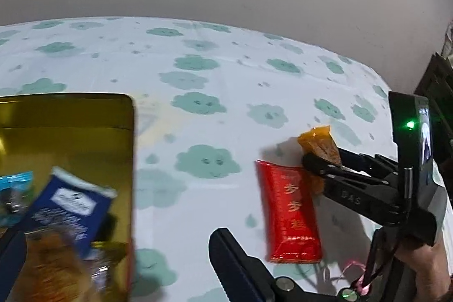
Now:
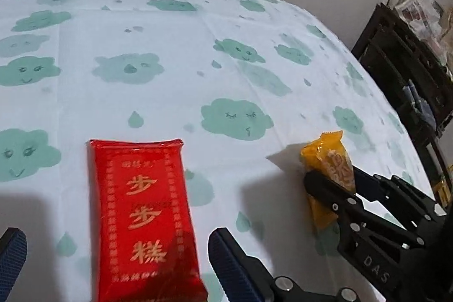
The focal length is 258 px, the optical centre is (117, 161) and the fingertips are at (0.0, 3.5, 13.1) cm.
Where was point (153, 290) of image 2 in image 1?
[300, 247]
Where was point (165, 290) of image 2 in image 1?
[305, 248]
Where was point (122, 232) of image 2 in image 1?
[285, 213]
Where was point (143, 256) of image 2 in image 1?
[296, 226]
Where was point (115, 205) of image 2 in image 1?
[280, 198]
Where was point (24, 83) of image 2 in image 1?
[203, 114]
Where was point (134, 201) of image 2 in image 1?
[289, 197]
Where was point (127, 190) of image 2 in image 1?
[285, 191]
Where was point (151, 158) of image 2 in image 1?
[293, 174]
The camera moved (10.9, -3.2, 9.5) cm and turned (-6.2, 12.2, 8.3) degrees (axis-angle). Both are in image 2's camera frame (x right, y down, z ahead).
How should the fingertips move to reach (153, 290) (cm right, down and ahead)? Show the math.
Same point in image 1: (300, 247)
Lens distortion: too large to triangulate
Estimated depth ≈ 11.9 cm
Right of the camera ≈ 1.8 cm
Down from the camera ≈ 6.6 cm
Offset = (right, down, depth) − fingertips = (1.8, 6.6, 11.9) − (0.0, 3.5, 13.1) = (1.8, 3.1, -1.2) cm
Between the fingers? no
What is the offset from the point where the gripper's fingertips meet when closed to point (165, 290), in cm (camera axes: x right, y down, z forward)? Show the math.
Same point in image 1: (305, 248)
Lens distortion: too large to triangulate
Estimated depth ≈ 11.9 cm
Right of the camera ≈ 2.4 cm
Down from the camera ≈ 6.6 cm
Offset = (right, down, depth) − fingertips = (2.4, 6.6, 11.9) − (0.0, 3.5, 13.1) = (2.4, 3.1, -1.2) cm
Between the fingers? no
